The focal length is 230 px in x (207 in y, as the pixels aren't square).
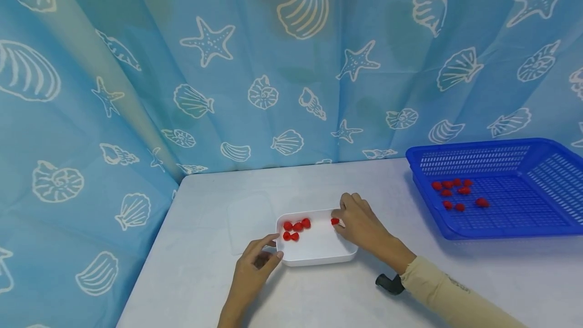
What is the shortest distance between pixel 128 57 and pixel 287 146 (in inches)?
16.81

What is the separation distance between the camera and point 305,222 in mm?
546

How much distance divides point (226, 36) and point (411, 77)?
0.41m

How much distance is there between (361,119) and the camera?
1.971 ft

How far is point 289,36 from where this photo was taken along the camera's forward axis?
435mm

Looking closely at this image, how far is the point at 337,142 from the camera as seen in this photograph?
0.65 metres

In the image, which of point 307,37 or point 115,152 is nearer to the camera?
point 307,37

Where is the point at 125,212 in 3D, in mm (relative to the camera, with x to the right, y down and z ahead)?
(-375, 123, 526)

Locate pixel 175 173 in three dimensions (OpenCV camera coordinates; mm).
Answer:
(-363, 33, 737)

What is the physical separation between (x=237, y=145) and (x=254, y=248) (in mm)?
324

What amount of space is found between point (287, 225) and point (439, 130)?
19.91 inches

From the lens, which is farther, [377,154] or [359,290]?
[377,154]

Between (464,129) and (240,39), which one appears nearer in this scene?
(240,39)

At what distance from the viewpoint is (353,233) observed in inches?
16.70

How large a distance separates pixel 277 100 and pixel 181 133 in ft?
0.94

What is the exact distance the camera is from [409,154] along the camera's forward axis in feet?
1.84

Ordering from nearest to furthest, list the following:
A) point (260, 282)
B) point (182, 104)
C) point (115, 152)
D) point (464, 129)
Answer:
point (260, 282) < point (115, 152) < point (182, 104) < point (464, 129)

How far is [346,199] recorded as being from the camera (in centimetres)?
48.6

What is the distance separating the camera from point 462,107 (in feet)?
1.89

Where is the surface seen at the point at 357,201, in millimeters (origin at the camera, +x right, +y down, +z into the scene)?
(150, 86, 476)

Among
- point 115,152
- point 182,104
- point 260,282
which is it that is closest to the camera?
point 260,282

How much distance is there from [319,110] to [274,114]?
0.11m

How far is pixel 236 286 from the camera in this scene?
0.42 metres
